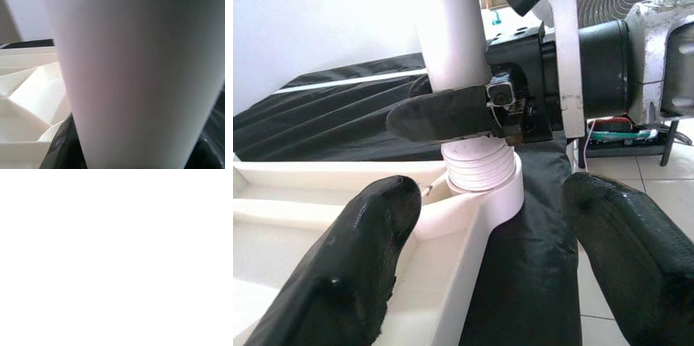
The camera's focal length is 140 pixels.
From the spot at pixel (154, 65), how far is the leg near (133, 81)?
Answer:
0.9 centimeters
Please report the distance between the lens and the spot at pixel (205, 52).
(A) 4.6 centimeters
(B) 11.2 centimeters
(C) 2.9 centimeters
(D) 7.2 centimeters
Answer:
(A) 4.6 centimeters
How much distance lies between the spot at pixel (194, 15) and the spot at pixel (186, 70), point to point?
Answer:
1.6 centimeters
I want to know how far the spot at pixel (194, 15) is from the camera.
(A) 4.1 centimeters
(B) 5.8 centimeters
Answer:
(A) 4.1 centimeters
Range to the spot at pixel (89, 109)?
(A) 12.5 centimeters
(B) 25.9 centimeters
(C) 6.0 centimeters
Answer:
(C) 6.0 centimeters
